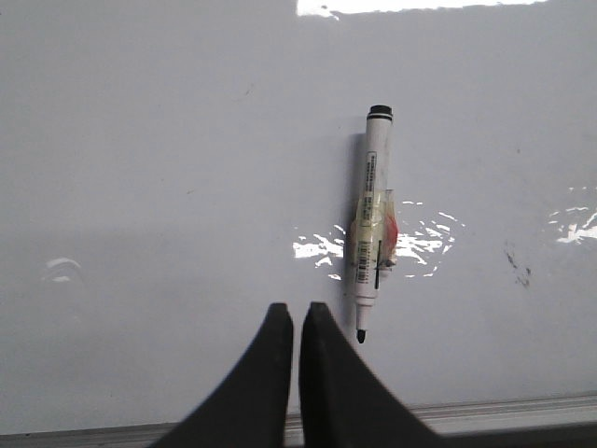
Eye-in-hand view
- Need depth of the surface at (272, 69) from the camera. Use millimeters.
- I'd say 291 mm.
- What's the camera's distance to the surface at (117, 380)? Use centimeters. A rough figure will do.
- Around 26 cm.
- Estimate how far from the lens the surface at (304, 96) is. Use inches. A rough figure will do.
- I'd estimate 11 in.
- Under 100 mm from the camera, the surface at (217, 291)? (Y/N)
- N
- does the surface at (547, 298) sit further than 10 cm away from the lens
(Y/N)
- Y
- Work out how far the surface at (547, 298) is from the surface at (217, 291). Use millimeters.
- I get 206 mm.
